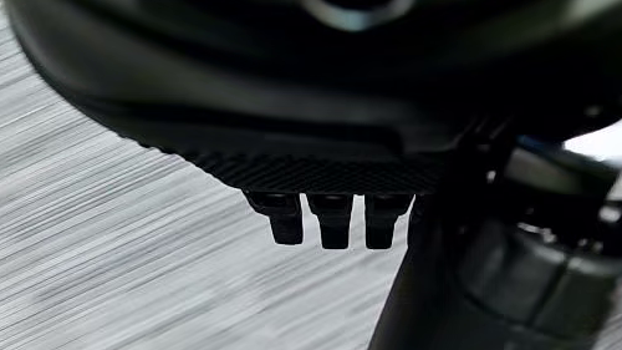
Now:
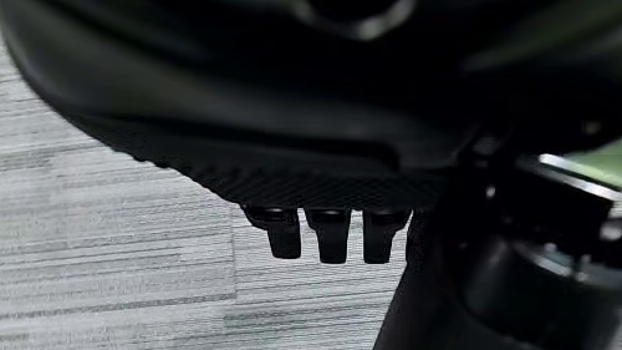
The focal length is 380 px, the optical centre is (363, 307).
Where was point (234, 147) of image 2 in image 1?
on the gripper
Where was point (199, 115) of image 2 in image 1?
on the gripper
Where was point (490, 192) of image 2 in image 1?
on the gripper
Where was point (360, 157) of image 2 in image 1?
on the gripper
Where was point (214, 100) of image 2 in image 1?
on the gripper
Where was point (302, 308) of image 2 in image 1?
out of view
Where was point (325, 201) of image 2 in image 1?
on the gripper
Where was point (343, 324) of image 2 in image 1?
out of view
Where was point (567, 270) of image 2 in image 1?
on the gripper
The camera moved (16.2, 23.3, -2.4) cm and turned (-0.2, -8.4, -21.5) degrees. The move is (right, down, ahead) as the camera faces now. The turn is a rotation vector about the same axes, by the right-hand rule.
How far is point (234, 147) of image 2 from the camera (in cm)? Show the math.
Same point in image 1: it moves with the camera, so can't triangulate
Depth by eye: about 5.6 cm
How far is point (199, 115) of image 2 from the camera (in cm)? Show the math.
Same point in image 1: it moves with the camera, so can't triangulate
Depth by eye: about 5.0 cm
